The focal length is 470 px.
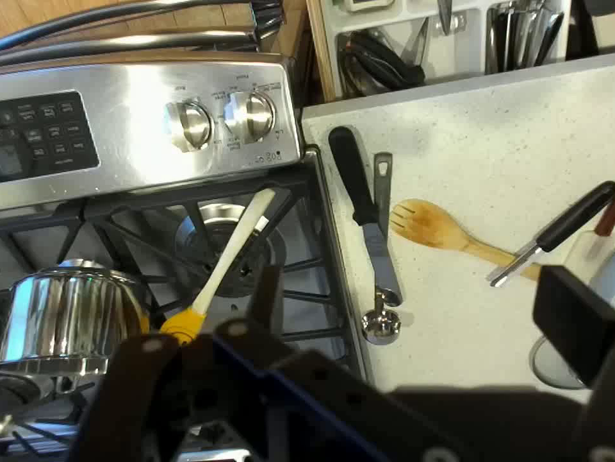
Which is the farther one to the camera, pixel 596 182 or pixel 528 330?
pixel 528 330

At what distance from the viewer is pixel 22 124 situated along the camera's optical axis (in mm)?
526

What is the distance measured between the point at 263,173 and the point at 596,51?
432mm

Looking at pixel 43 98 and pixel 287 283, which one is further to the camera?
pixel 287 283

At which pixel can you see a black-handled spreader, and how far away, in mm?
(354, 173), 543 mm

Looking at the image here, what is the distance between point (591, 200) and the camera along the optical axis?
557mm

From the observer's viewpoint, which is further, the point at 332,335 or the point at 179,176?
the point at 332,335

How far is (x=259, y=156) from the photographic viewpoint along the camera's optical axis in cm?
52.0

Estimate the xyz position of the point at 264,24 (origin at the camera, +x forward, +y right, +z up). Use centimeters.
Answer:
(50.6, -4.6, 22.1)

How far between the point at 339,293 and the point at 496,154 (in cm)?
26.3

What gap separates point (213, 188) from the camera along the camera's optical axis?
550 mm

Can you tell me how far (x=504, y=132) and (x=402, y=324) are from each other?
32.0cm

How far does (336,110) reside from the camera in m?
0.524

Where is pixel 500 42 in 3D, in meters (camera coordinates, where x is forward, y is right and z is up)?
(0.591, 0.244, 0.239)

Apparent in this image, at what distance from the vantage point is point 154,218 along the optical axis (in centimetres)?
59.7

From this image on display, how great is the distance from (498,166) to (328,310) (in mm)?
290

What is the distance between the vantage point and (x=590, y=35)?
56.3 centimetres

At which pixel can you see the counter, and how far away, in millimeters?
(482, 160), 541 millimeters

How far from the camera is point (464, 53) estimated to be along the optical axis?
0.605 m
